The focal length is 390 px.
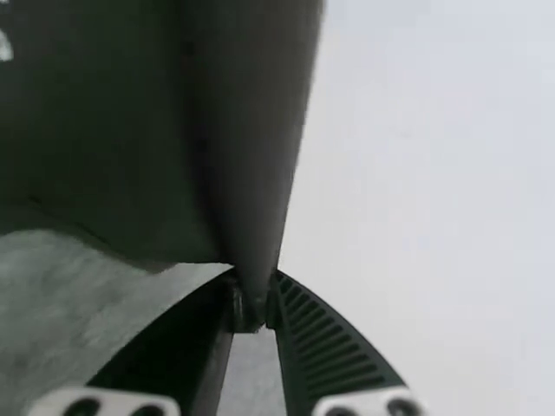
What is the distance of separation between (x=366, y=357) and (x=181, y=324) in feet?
0.151

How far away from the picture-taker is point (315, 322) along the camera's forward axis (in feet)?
0.343

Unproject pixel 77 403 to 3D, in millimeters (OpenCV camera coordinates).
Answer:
(-36, 34, 68)

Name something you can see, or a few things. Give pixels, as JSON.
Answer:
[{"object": "dark olive shirt", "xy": [243, 130]}]

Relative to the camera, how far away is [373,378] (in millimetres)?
84

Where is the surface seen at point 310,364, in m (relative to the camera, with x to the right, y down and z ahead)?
(0.005, 0.036, 0.090)

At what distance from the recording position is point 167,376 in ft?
0.264

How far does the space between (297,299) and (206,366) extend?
0.037 metres

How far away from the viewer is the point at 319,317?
0.350 ft

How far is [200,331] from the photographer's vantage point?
0.097 meters

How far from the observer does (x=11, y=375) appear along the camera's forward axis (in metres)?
0.162

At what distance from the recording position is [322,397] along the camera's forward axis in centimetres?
8.0

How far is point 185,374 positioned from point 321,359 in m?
0.031

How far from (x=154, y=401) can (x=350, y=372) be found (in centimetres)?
4.1

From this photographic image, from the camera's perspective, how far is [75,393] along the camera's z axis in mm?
70
